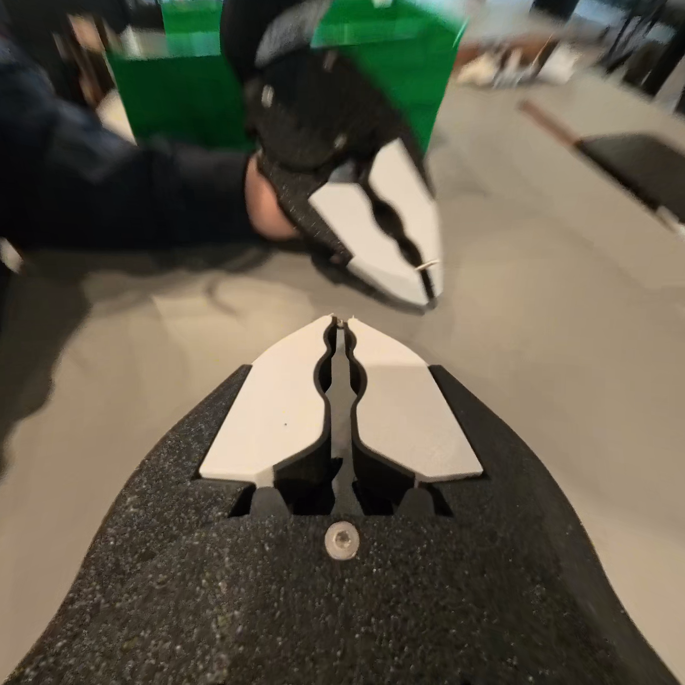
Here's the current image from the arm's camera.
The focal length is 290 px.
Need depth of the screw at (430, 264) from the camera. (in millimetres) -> about 172 millimetres
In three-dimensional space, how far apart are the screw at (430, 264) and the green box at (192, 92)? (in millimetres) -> about 247 millimetres
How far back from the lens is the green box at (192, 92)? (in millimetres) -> about 238 millimetres
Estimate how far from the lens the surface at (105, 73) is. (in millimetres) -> about 814 millimetres
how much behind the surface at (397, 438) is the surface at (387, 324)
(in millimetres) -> about 133 millimetres
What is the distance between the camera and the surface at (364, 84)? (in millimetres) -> about 160 millimetres
